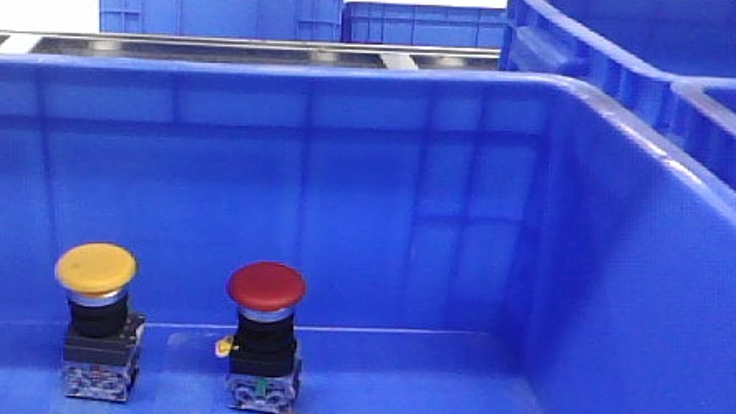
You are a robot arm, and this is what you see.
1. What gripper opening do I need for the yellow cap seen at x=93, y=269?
approx. 3.9 cm
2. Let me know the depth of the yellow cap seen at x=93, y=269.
approx. 39.9 cm
